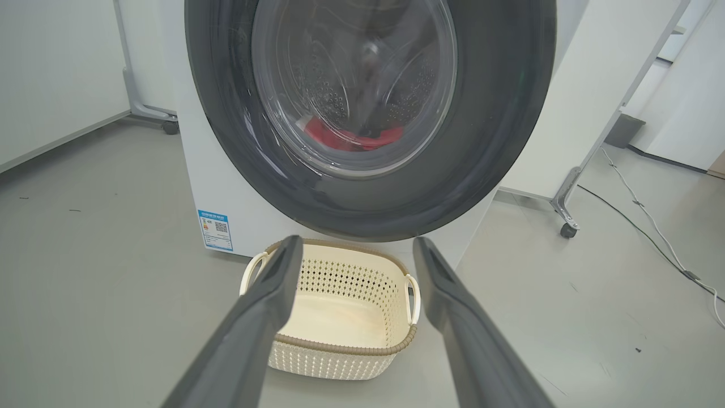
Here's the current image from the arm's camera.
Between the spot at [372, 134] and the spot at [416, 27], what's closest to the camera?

The spot at [416, 27].

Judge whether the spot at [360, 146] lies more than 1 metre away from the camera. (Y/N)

N.

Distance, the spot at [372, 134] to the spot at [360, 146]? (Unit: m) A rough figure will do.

Around 0.03 metres.

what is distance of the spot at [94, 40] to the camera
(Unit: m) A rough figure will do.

Around 0.87 metres.

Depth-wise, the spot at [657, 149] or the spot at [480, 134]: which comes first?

The spot at [480, 134].

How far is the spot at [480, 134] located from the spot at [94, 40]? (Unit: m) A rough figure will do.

Around 1.27 metres.

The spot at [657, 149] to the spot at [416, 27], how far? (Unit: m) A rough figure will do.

Around 3.43 metres.

